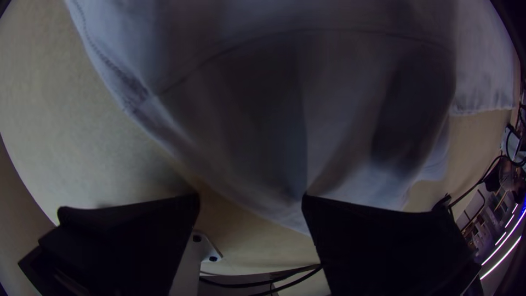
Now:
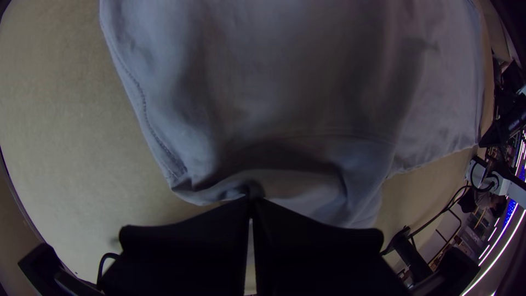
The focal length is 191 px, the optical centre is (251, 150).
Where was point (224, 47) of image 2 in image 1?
out of view
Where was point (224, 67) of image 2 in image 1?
out of view
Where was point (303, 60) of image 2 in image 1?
out of view
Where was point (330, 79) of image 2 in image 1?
out of view
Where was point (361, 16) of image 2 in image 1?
out of view
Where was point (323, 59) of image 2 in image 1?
out of view
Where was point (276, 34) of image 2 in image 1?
out of view
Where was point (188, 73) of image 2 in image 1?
out of view
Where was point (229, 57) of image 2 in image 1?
out of view
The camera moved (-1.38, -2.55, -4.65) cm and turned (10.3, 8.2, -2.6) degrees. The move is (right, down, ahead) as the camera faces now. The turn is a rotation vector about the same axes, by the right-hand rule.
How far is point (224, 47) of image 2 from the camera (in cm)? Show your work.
In image 1: out of view, so can't triangulate
Depth: about 9.0 cm
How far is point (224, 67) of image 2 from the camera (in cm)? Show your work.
In image 1: out of view, so can't triangulate
Depth: about 9.5 cm
